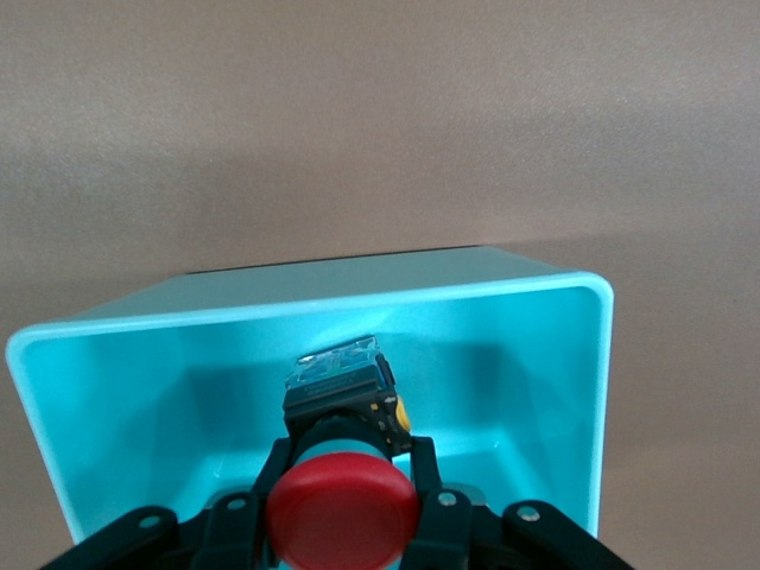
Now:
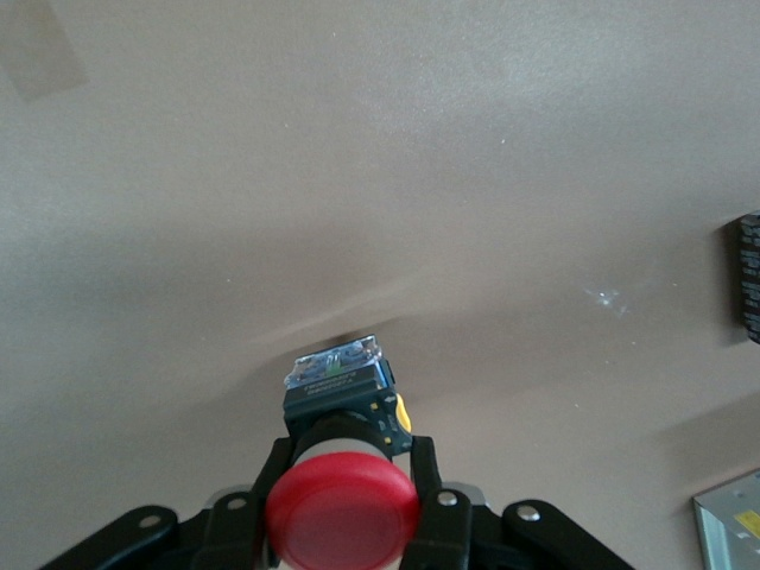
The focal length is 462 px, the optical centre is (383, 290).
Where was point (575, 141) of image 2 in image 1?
out of view
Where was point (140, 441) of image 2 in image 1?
[711, 527]
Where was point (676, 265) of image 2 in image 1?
out of view
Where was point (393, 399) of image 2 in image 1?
moved
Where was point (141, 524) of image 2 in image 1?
on the gripper
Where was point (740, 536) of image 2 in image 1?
out of view
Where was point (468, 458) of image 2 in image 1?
out of view
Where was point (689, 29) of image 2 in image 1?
out of view
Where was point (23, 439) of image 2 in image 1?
[630, 507]
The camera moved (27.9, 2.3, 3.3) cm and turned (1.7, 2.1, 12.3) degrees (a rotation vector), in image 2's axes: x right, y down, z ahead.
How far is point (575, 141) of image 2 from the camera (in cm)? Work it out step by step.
In image 1: out of view, so can't triangulate
Depth ≈ 19.2 cm
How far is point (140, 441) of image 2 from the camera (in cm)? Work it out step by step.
In image 1: (711, 527)
Lens distortion: small
Corrected for the turn = (711, 527) rotated by (-1.7, -2.1, -12.3) degrees = (734, 465)
Disparity in x = 734 - 140 = 594 px
Pixels from centre = 734 - 383 = 351 px
Depth = (focal length · move right - pixels from centre · move ahead) / disparity = (462 · 27.9 - 351 · 3.3) / 594 = (12889.8 - 1158.3) / 594 = 11731.5 / 594 = 19.8 cm
